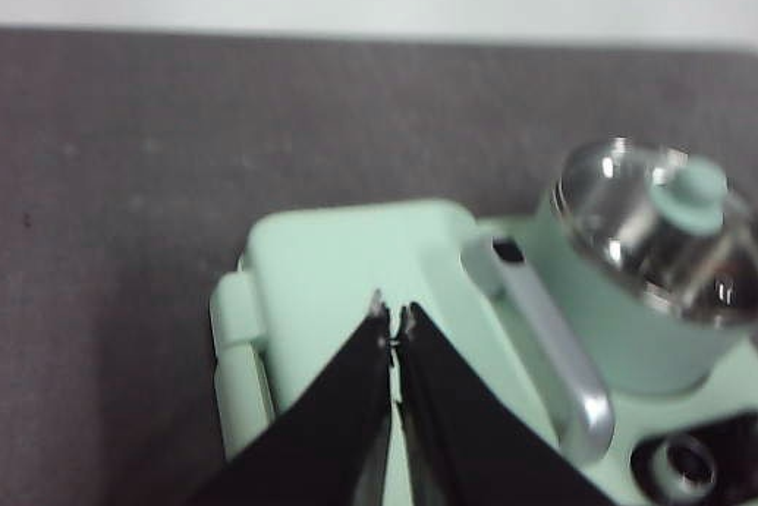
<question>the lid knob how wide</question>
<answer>4cm</answer>
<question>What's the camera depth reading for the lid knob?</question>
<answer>41cm</answer>
